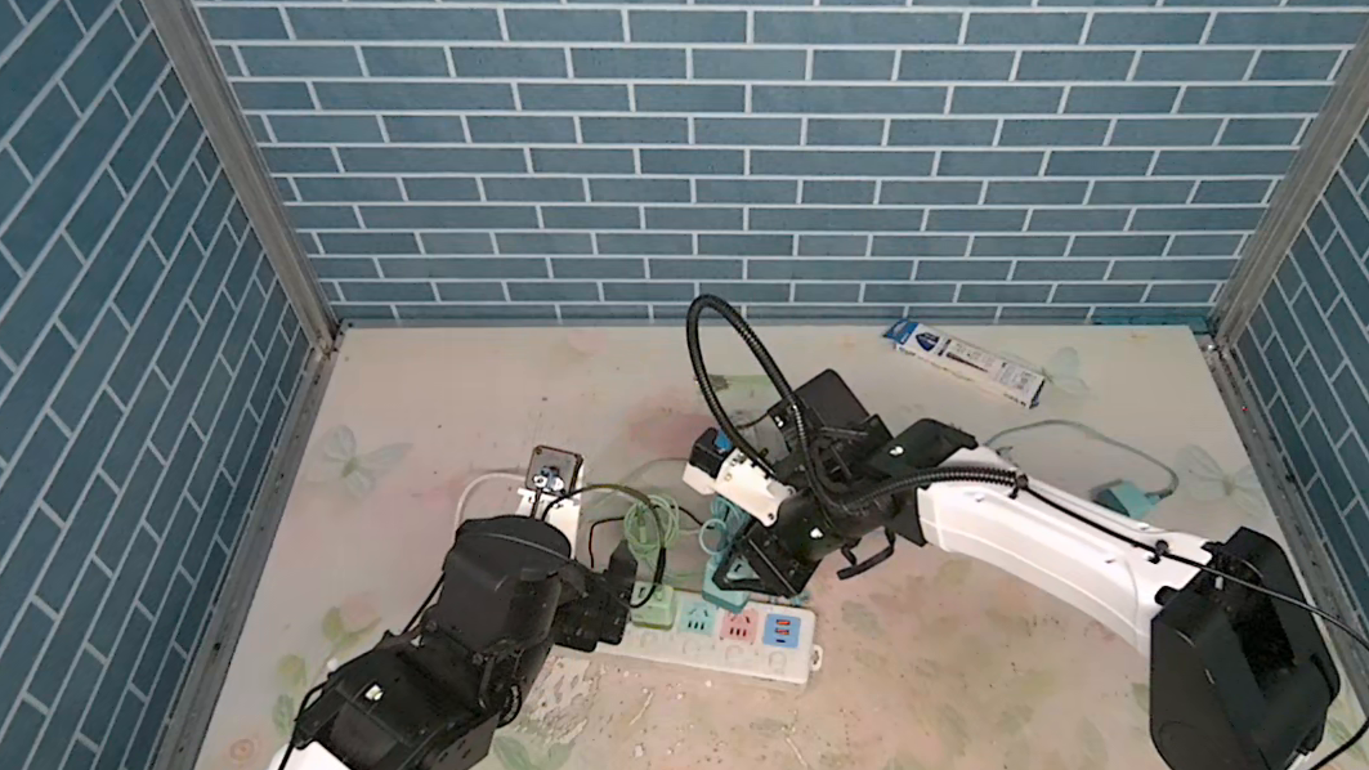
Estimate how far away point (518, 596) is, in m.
0.545
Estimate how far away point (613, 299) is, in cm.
125.7
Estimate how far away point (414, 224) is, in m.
1.156
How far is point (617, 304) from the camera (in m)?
1.256
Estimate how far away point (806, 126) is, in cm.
104.8
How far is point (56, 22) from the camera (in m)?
0.792
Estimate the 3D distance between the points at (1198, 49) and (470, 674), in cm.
93.7
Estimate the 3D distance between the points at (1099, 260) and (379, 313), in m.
0.944
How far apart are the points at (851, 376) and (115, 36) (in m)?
0.841
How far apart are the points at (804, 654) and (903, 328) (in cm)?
48.6
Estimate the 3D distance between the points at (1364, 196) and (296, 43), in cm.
114.0
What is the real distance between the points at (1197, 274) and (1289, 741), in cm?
84.8
